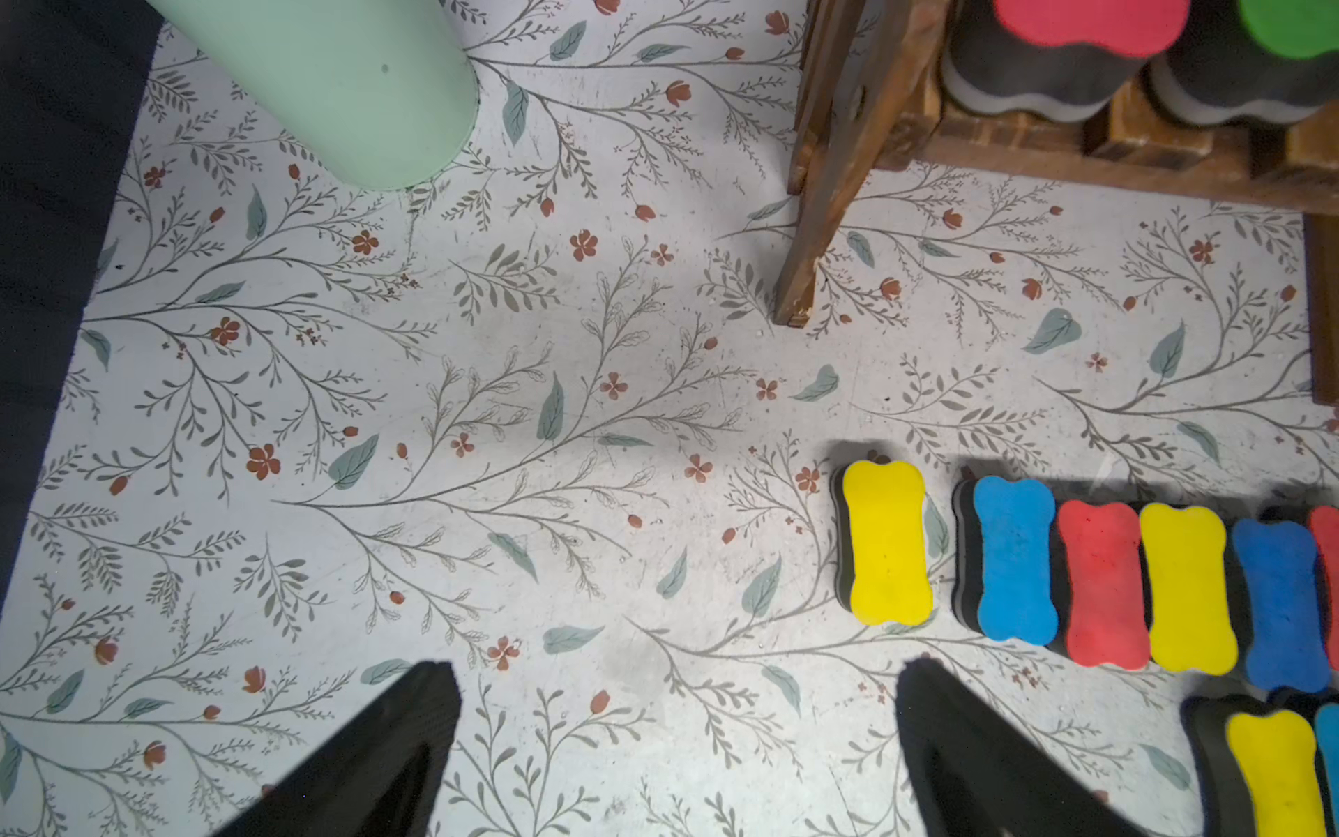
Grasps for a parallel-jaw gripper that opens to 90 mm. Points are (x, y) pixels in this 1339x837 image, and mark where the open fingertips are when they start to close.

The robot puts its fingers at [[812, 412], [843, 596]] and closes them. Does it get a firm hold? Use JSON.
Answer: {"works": false, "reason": "finger_hits_object"}

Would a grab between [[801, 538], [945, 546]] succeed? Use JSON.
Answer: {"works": true}

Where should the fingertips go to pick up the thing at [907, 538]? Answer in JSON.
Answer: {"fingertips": [[816, 538], [930, 538]]}

